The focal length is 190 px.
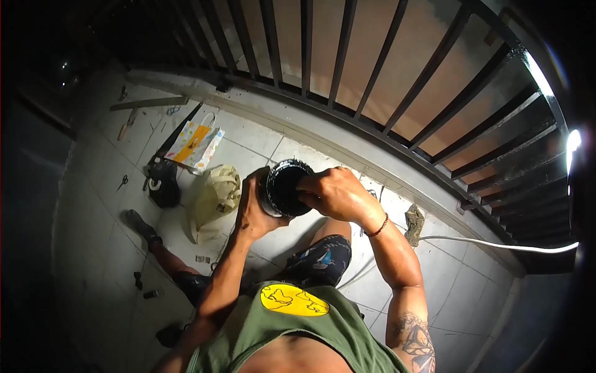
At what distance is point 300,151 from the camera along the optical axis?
85.4 centimetres

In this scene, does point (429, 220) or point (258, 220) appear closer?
point (258, 220)

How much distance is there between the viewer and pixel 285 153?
857 millimetres

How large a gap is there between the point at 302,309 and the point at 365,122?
0.569 metres

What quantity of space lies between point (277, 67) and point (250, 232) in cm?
52.7

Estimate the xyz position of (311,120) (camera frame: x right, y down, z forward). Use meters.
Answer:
(0.082, -0.286, 0.730)

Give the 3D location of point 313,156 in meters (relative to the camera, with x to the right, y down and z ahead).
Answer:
(0.100, -0.159, 0.842)

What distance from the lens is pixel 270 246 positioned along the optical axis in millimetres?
794

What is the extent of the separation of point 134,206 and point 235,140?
0.764 metres

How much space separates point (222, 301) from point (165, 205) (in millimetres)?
759

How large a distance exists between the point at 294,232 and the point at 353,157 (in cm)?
39.7

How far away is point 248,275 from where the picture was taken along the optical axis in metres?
0.642

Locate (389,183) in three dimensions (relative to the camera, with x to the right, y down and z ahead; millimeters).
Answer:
(434, -38, 761)

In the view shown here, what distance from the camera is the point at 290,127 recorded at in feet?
2.579

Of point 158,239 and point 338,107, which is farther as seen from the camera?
point 158,239

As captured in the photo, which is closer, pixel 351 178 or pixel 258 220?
pixel 351 178

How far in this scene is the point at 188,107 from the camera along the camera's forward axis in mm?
961

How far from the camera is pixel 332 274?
21.63 inches

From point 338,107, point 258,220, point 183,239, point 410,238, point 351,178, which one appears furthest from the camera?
point 183,239

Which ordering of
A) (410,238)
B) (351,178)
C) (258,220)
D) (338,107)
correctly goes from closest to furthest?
(351,178), (258,220), (338,107), (410,238)

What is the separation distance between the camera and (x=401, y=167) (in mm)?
668

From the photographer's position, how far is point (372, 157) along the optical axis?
0.693 m

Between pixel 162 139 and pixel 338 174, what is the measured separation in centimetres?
110.5
